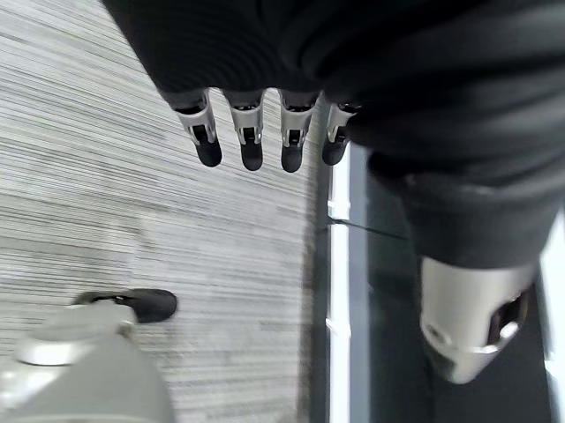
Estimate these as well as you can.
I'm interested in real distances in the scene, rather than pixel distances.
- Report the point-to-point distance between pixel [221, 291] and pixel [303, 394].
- Just about 35.1 centimeters.
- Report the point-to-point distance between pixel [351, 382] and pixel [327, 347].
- Just about 8.8 centimeters.
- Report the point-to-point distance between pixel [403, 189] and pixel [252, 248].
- Just about 66.9 centimeters.
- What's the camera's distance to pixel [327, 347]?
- 63.0 centimeters or so.
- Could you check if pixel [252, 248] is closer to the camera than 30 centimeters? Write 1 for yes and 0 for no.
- 0
